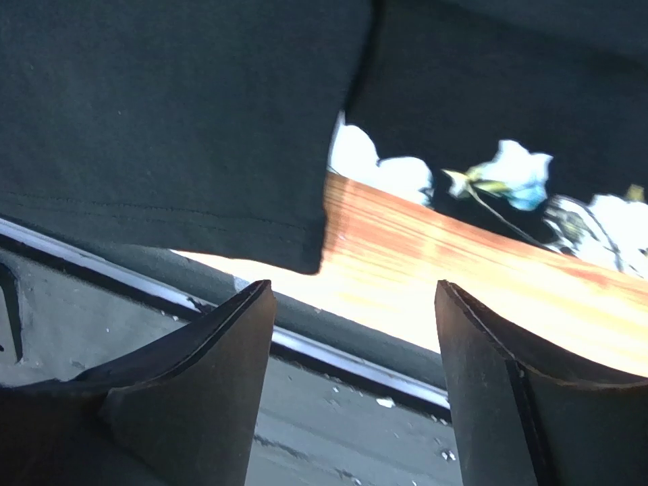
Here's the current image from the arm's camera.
(1) What is the true 3D distance from pixel (x=506, y=309) to pixel (x=80, y=226)?
Solution: about 196 mm
(2) At what distance from the camera does pixel (x=259, y=295) appear?
Solution: about 129 mm
(3) Pixel (x=506, y=309) is how far from the camera?
Solution: about 169 mm
(4) Depth difference? pixel (x=524, y=59) vs. pixel (x=143, y=465).
Solution: about 60 mm
(5) pixel (x=380, y=41) or pixel (x=80, y=226) nearer to camera
Solution: pixel (x=380, y=41)
